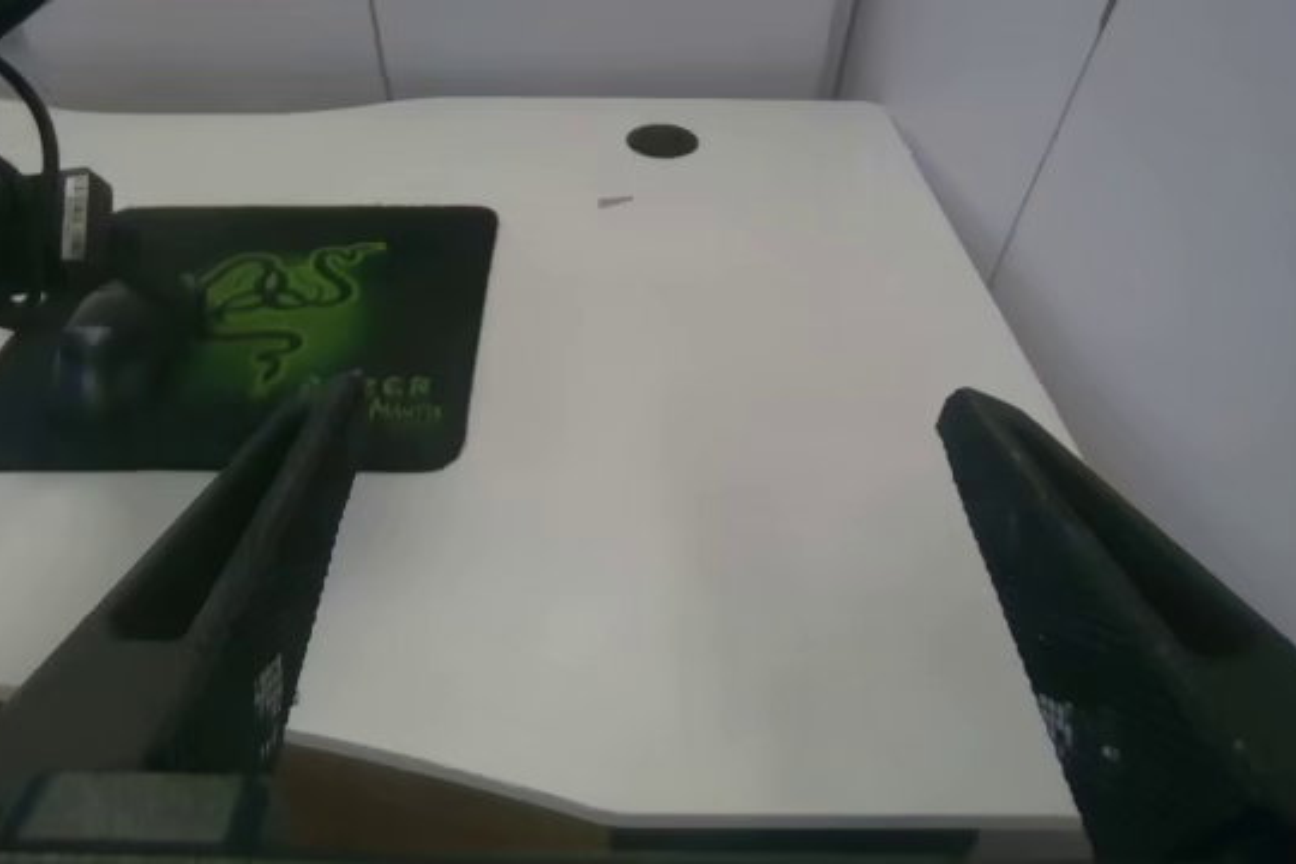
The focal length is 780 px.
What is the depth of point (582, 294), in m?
0.485
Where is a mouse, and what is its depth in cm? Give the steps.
Position in the image: (121, 337)
Opposite edges: (78, 415), (145, 298)
Apparent size = √((145 - 78)² + (415 - 298)²) = 135 px
Physical size ≈ 7.1 cm
Distance from the camera = focal length · physical size / apparent size = 780 · 7.1 / 135 = 41.0 cm
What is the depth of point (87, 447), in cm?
39.6
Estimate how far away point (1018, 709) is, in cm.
29.8
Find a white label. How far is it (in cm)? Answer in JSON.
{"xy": [78, 183], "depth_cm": 33.6}
